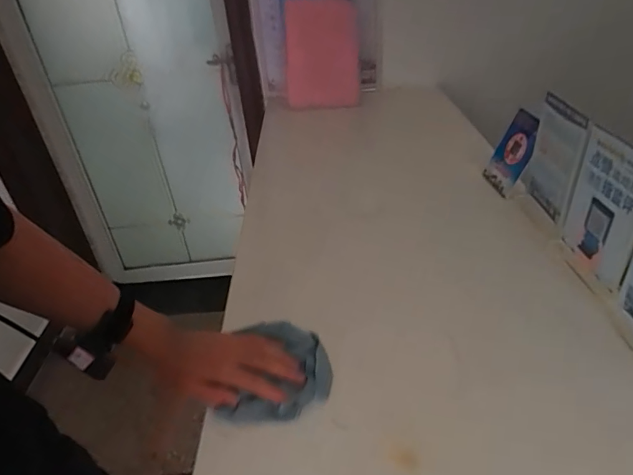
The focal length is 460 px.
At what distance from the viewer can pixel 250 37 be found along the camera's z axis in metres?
1.472

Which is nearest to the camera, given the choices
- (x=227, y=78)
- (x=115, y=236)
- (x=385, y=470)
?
(x=385, y=470)

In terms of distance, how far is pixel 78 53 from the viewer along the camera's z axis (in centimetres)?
163.4

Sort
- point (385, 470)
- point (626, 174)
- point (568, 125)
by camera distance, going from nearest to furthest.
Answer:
point (385, 470) < point (626, 174) < point (568, 125)

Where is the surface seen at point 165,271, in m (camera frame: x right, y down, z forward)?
(-0.780, 0.176, 2.355)

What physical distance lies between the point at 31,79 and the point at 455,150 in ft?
5.039

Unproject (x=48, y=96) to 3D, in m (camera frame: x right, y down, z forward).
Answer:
(-1.028, -0.538, 1.750)

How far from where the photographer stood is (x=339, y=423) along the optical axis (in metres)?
0.533

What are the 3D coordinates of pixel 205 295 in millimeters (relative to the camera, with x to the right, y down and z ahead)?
(-585, 309, 2412)

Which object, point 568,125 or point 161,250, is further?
point 161,250

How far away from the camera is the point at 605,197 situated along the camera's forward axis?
2.190 ft

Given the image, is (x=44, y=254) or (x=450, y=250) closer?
(x=44, y=254)

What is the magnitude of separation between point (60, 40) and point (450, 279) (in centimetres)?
156.1

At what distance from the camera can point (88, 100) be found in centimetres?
190.2

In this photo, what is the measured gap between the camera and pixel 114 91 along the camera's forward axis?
6.051 ft

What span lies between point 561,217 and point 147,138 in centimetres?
167.9

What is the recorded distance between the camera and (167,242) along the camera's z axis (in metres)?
2.284

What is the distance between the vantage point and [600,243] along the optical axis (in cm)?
70.2

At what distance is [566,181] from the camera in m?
0.808

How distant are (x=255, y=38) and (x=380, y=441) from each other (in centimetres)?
130.9

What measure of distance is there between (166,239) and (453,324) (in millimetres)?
1482

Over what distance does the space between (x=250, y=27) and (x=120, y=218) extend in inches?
47.77

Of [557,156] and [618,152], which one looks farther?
[557,156]
